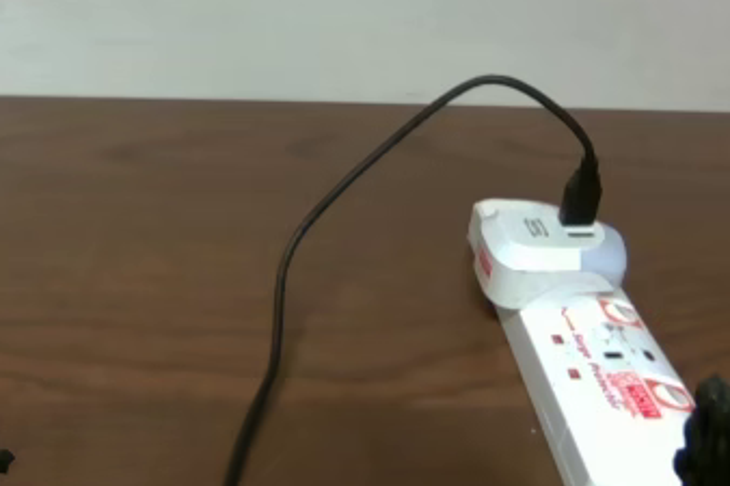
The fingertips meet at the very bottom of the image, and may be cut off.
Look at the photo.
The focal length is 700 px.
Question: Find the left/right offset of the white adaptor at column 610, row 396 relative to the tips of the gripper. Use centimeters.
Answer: 12.5 centimeters to the right.

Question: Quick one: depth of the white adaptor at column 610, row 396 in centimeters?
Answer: 29.5 centimeters.

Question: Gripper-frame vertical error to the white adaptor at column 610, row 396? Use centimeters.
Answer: 12.3 centimeters down.

